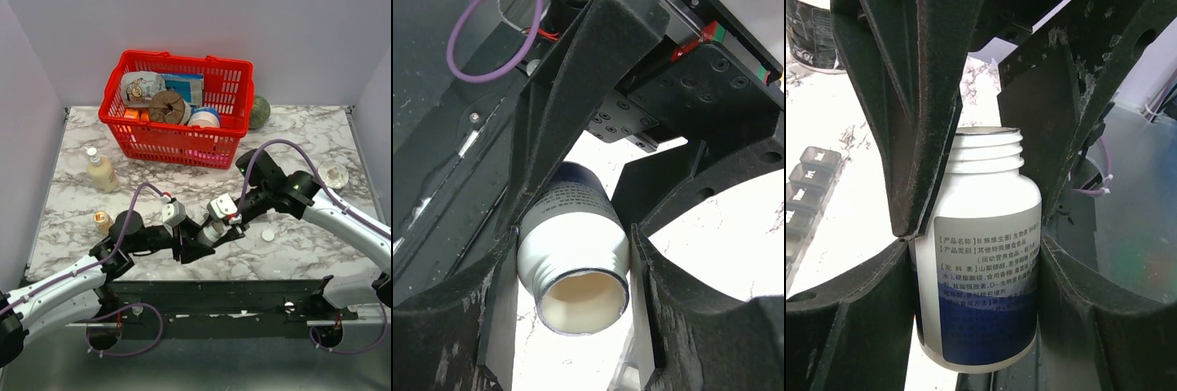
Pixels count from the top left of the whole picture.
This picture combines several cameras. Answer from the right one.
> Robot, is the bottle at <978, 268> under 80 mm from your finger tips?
yes
